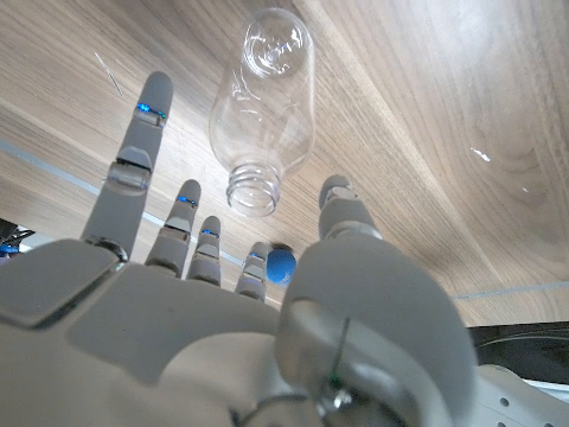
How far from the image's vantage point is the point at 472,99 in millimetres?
236

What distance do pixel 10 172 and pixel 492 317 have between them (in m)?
0.948

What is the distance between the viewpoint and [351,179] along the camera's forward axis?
1.036ft

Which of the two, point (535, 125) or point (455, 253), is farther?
point (455, 253)

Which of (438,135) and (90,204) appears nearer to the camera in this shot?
(438,135)

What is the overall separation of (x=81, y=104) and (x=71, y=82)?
0.076ft

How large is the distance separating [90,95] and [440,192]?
0.388 meters

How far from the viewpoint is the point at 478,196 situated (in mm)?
327

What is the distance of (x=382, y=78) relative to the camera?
8.83 inches

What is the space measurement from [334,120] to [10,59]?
11.94 inches

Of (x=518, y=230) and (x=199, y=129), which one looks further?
(x=518, y=230)

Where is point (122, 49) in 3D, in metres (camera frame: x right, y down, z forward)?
(-0.137, -0.127, 0.210)

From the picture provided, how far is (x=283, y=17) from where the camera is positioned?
18.7 cm

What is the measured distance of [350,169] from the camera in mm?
303

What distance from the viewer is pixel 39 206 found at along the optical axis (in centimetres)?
40.5

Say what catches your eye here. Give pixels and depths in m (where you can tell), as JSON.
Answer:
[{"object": "ball", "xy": [280, 263], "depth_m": 0.429}, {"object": "bottle", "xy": [261, 107]}]

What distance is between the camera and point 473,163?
29.0 centimetres

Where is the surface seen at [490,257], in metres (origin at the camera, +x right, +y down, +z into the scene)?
(0.308, 0.063, 0.436)
